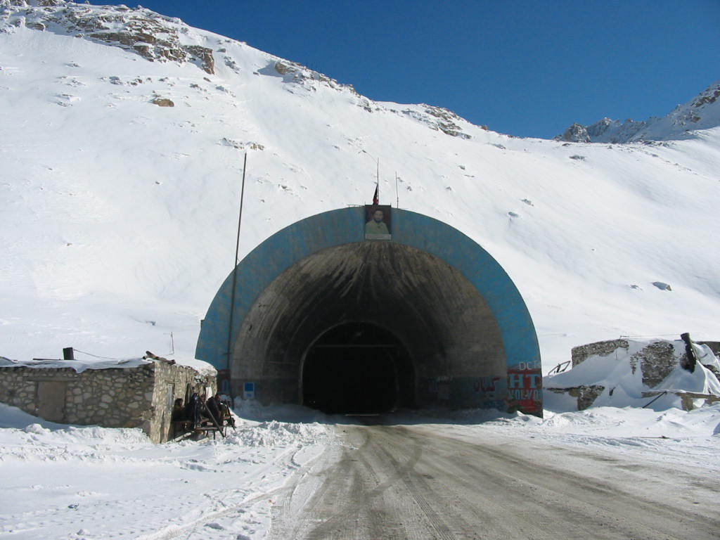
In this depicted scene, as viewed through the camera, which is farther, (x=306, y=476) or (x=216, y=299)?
(x=216, y=299)

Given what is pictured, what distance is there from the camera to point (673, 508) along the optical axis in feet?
20.9

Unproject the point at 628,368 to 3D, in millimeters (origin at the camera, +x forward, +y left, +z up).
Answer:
(19594, -8852, -3237)

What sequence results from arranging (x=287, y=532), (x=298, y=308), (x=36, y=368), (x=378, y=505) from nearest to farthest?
(x=287, y=532), (x=378, y=505), (x=36, y=368), (x=298, y=308)

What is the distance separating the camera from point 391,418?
21.9m

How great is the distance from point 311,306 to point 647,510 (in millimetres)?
16460

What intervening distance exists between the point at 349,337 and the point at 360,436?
40.8 feet

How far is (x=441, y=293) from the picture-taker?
20.1 meters

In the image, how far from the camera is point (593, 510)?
21.0 ft

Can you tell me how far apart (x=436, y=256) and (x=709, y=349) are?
405 inches

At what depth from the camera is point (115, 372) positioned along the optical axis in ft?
37.1

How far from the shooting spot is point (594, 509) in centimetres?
642

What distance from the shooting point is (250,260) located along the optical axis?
18422mm

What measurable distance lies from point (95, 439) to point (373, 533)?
6934 millimetres

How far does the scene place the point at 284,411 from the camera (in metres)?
20.2

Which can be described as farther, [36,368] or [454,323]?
[454,323]

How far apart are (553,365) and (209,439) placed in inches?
930

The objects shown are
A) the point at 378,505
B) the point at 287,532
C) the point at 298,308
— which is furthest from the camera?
the point at 298,308

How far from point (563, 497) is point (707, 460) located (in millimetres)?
4227

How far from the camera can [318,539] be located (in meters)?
5.42

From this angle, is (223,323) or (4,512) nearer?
(4,512)

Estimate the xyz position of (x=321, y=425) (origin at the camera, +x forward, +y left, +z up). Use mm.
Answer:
(16516, 1066, -4332)

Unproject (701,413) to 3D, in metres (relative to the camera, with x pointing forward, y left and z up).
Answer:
(15.65, -9.00, -3.77)
